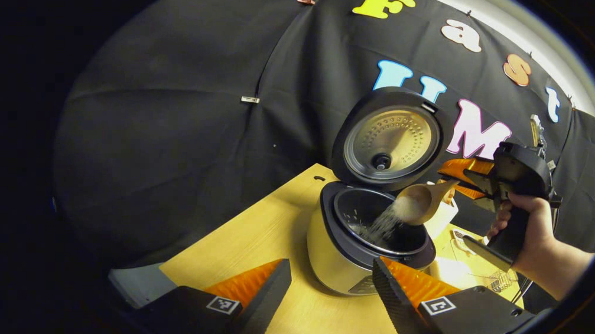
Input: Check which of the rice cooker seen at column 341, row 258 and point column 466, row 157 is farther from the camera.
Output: For the rice cooker seen at column 341, row 258 versus point column 466, row 157, the deeper object is point column 466, row 157.
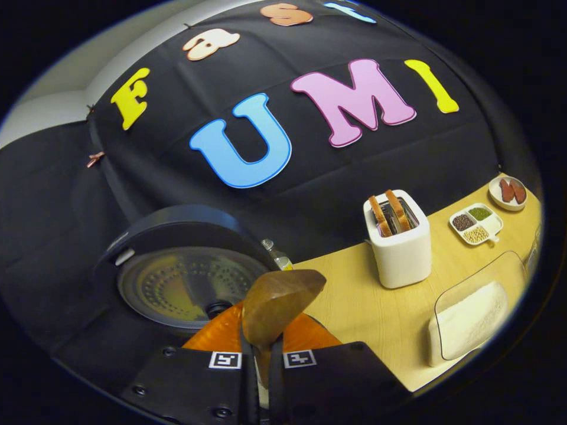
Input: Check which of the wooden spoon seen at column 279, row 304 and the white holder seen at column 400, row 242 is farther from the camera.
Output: For the wooden spoon seen at column 279, row 304 versus the white holder seen at column 400, row 242, the deeper object is the white holder.
